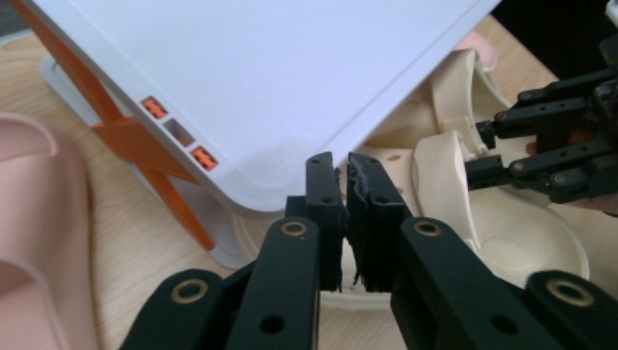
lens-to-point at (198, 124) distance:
11.9 cm
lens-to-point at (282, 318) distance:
5.0 cm
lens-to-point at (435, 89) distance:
21.2 cm
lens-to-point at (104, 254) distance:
24.2 cm
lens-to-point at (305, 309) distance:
5.1 cm
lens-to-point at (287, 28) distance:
14.9 cm
